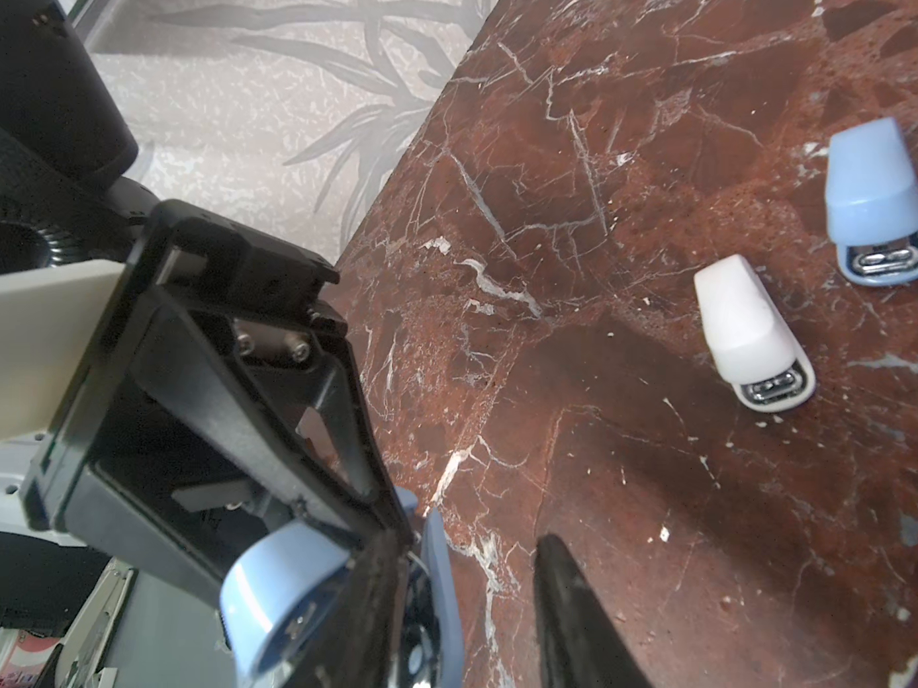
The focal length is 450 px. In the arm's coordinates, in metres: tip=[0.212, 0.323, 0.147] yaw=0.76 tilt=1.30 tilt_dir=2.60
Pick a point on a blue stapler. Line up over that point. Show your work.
Blue stapler: at (883, 236)
Where the gripper would land: (708, 624)
Error right in the image ≈ 0.109 m
Error up in the image ≈ 0.093 m
Image right, in the arm's axes = (cos(yaw), sin(yaw)) = (cos(0.76), sin(0.76)) = (0.725, 0.689)
Image up, in the arm's axes = (-sin(yaw), cos(yaw)) = (-0.689, 0.725)
Move = error right · image right + error up · image up = 0.109 · (0.725, 0.689) + 0.093 · (-0.689, 0.725) = (0.015, 0.143) m
Target = tip + move = (0.212, 0.323) + (0.015, 0.143) = (0.227, 0.466) m
Length of the move = √(0.015² + 0.143²) = 0.144 m
Lined up before moving (within 0.02 m)? 0.144 ≥ 0.02, so no
